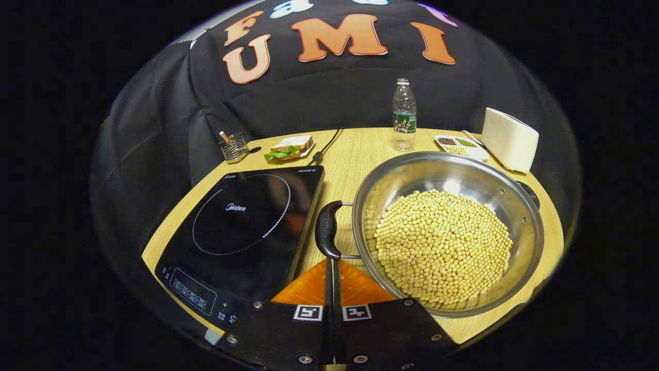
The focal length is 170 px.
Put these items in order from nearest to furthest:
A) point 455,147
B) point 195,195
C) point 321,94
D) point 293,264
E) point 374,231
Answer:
point 293,264 → point 374,231 → point 455,147 → point 195,195 → point 321,94

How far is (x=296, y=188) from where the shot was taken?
0.847 ft

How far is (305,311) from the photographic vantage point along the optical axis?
0.061 m

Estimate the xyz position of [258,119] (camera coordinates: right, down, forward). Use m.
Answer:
(-0.363, -0.396, 0.699)

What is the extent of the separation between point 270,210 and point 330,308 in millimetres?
179

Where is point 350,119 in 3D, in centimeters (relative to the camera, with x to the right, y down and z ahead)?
(8.3, -34.0, 64.1)

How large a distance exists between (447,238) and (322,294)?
18.8 cm

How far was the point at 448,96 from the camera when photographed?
44.2cm

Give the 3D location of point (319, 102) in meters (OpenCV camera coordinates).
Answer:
(-0.046, -0.418, 0.610)

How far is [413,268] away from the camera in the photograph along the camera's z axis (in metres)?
0.158

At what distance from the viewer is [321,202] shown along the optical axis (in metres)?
0.301

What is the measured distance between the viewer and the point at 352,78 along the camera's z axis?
0.506 metres

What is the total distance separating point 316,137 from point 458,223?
0.550 m

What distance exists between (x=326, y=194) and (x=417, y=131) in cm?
46.2

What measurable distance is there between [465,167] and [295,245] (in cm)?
30.1

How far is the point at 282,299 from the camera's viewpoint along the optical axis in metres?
0.077

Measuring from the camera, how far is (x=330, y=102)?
0.603m

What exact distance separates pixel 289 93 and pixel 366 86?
1.088ft

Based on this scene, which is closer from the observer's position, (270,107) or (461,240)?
(461,240)

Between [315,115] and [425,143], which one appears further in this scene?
[315,115]

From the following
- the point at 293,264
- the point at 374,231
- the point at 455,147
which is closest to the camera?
the point at 293,264

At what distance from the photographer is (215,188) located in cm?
29.5

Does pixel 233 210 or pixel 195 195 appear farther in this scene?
pixel 195 195
